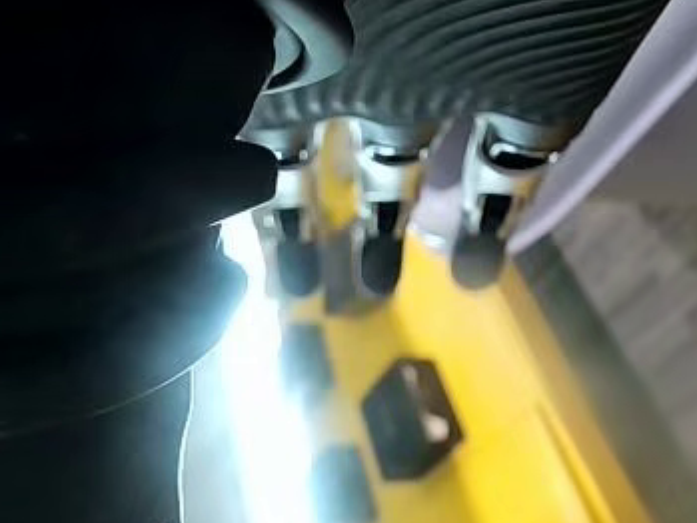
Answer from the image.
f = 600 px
In this image, the depth of the surface at (x=530, y=94) is roughly 9.3 centimetres.
Comparing the surface at (x=680, y=346) and the surface at (x=88, y=490), the smaller distance from the camera belongs to the surface at (x=88, y=490).
From where the picture was taken, the surface at (x=524, y=482) is about 47.7 centimetres away.
Looking through the camera, the surface at (x=486, y=274) is about 15.4 centimetres away.
